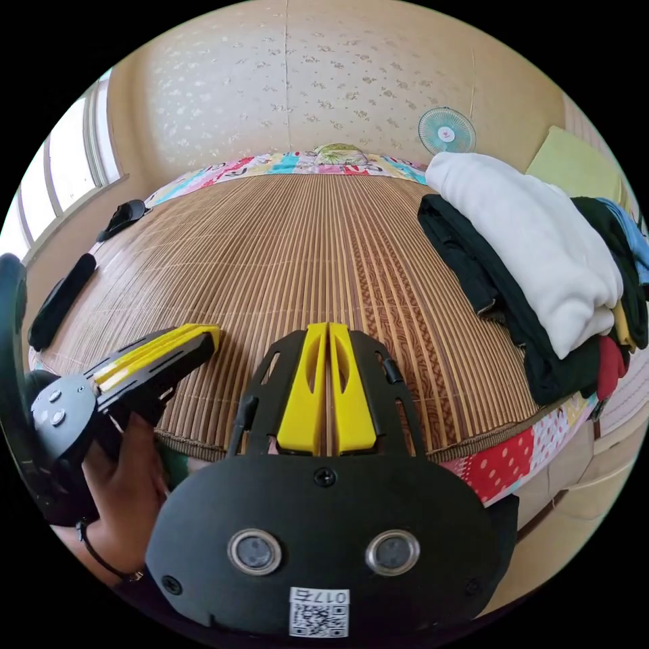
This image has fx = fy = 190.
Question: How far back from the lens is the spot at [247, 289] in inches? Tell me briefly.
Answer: In this image, the depth of the spot at [247, 289] is roughly 9.1 inches.

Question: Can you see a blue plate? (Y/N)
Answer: N

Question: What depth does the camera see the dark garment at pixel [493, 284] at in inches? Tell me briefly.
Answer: The camera is separated from the dark garment at pixel [493, 284] by 7.6 inches.

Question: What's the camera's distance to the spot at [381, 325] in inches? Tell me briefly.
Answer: Looking through the camera, the spot at [381, 325] is about 8.0 inches away.

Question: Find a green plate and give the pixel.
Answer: I can't spot any green plate.

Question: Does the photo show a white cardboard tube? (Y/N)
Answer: N

